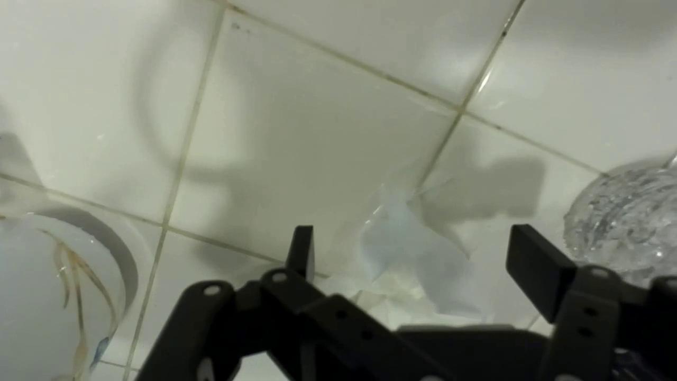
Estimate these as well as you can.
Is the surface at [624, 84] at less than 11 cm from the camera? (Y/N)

N

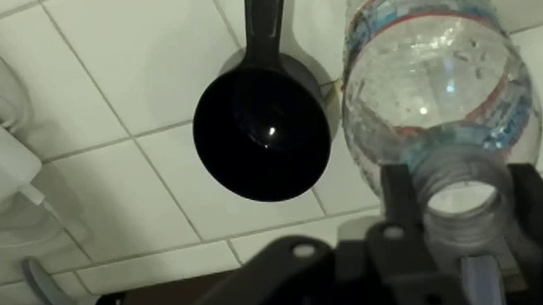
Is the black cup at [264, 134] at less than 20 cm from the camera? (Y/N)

N

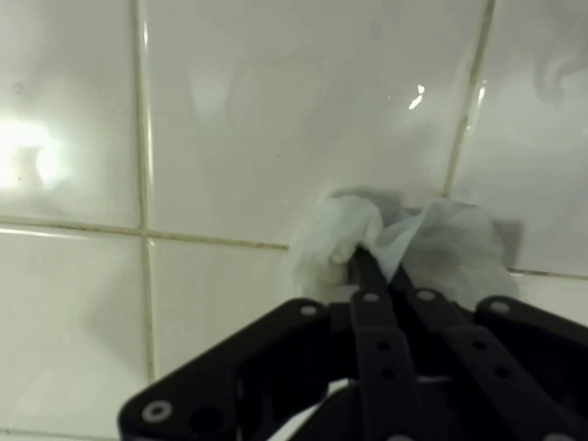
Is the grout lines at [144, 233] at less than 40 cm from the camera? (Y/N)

Y

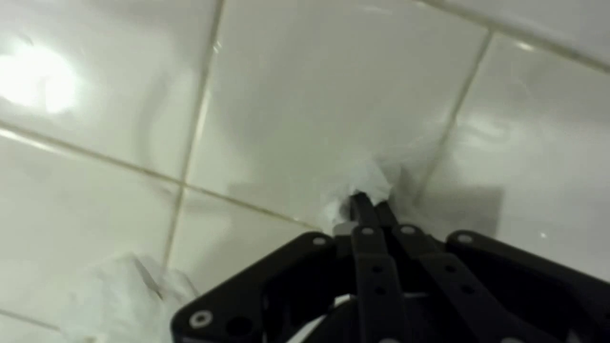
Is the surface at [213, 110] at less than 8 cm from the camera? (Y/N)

N

